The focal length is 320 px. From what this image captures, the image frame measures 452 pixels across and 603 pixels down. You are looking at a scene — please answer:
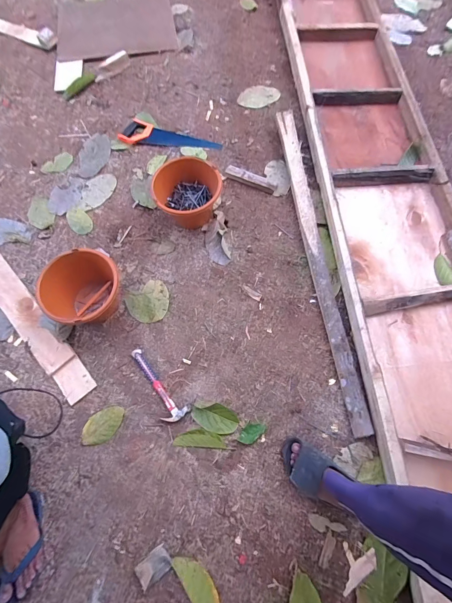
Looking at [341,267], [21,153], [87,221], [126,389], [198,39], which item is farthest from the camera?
[198,39]

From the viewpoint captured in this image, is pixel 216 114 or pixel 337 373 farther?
pixel 216 114

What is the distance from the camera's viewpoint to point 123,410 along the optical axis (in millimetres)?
997

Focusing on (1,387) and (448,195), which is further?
(448,195)

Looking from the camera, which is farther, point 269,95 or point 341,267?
point 269,95

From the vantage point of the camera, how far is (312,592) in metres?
0.83

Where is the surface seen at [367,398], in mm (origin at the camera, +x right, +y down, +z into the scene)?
(436, 300, 970)

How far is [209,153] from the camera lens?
1.37m

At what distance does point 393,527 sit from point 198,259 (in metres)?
0.93

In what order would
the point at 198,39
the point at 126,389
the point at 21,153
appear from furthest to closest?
the point at 198,39
the point at 21,153
the point at 126,389

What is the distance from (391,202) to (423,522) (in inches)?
43.86

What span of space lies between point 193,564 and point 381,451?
1.996ft

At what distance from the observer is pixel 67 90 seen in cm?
149.2

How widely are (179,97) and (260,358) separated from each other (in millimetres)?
1294

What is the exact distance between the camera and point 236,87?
1503 millimetres

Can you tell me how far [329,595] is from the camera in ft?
2.71

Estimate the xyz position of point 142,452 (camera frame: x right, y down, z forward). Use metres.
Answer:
(-0.254, 0.459, 0.956)

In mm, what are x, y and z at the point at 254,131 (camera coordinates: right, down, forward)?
(127, -762, 1416)

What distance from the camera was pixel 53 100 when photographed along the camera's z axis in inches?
59.08

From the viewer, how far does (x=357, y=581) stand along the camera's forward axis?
0.83 meters

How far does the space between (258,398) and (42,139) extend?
4.826ft

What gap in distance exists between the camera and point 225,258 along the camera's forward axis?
1183 millimetres

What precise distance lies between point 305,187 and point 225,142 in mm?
431
